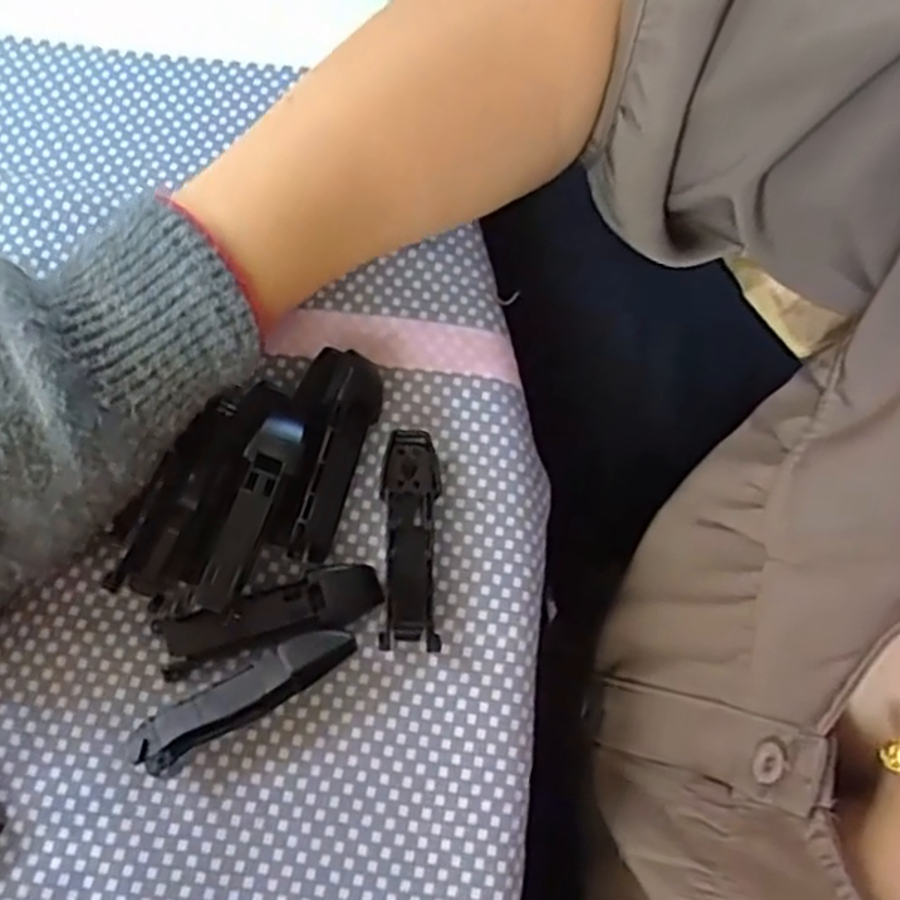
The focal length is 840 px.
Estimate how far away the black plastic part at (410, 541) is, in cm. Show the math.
Endpoints: (411, 430), (410, 641)
Real size ≈ 6.7 cm
Size in pixels = √((411 - 410)² + (641 - 430)²) = 211 px
Distance = focal length · real size / size in pixels = 840 · 6.7 / 211 = 26.7 cm
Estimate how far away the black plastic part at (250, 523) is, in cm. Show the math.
Endpoints: (289, 414), (201, 609)
Real size ≈ 6.4 cm
Size in pixels = √((289 - 201)² + (609 - 414)²) = 214 px
Distance = focal length · real size / size in pixels = 840 · 6.4 / 214 = 25.1 cm
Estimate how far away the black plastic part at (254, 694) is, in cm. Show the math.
Endpoints: (132, 762), (348, 632)
Real size ≈ 7.3 cm
Size in pixels = √((348 - 132)² + (762 - 632)²) = 252 px
Distance = focal length · real size / size in pixels = 840 · 7.3 / 252 = 24.3 cm
